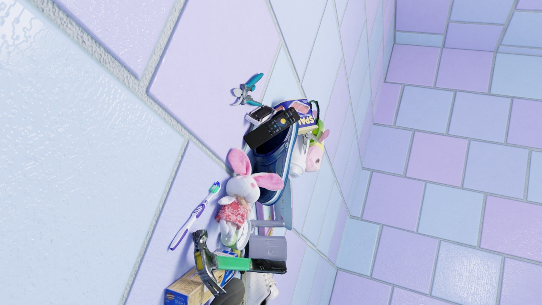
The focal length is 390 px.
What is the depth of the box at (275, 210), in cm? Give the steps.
Edge pixels: (288, 177), (291, 230)
True size across the view ≈ 15.2 cm
Size in pixels = sqrt((291 - 288)^2 + (230 - 177)^2) = 53 px
Depth = focal length * true size / size in pixels = 390 * 15.2 / 53 = 111.8 cm
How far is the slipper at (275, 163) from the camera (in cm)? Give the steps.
Edge pixels: (286, 128), (269, 205)
True size across the view ≈ 20.3 cm
Size in pixels = sqrt((286 - 269)^2 + (205 - 128)^2) = 79 px
Depth = focal length * true size / size in pixels = 390 * 20.3 / 79 = 100.2 cm
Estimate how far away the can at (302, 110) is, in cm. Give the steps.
Edge pixels: (287, 100), (307, 132)
True size across the view ≈ 10.7 cm
Size in pixels = sqrt((307 - 287)^2 + (132 - 100)^2) = 38 px
Depth = focal length * true size / size in pixels = 390 * 10.7 / 38 = 109.8 cm
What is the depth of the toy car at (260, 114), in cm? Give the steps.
Edge pixels: (249, 121), (272, 107)
True size across the view ≈ 6.8 cm
Size in pixels = sqrt((272 - 249)^2 + (121 - 107)^2) = 27 px
Depth = focal length * true size / size in pixels = 390 * 6.8 / 27 = 98.2 cm
